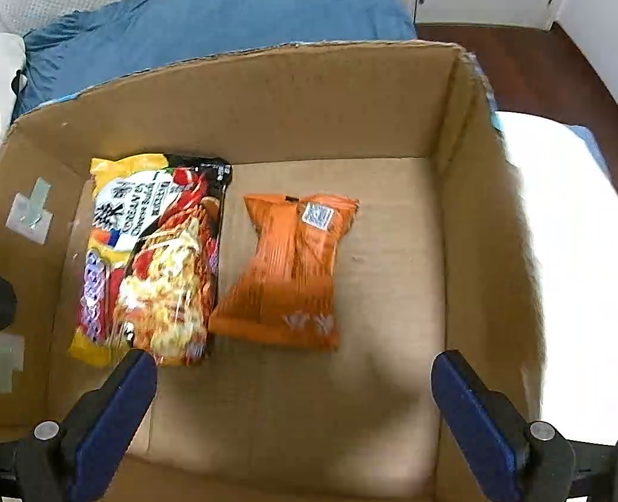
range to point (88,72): 91 centimetres.
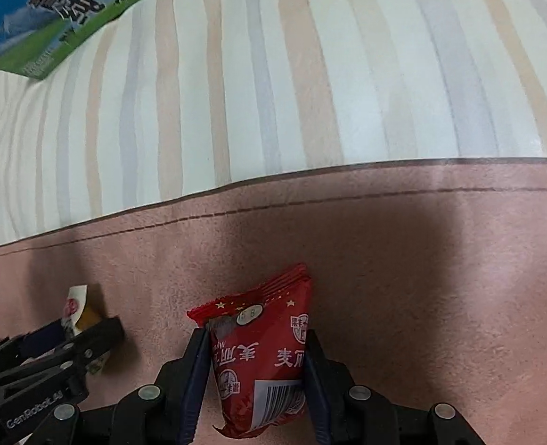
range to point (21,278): 21 centimetres.
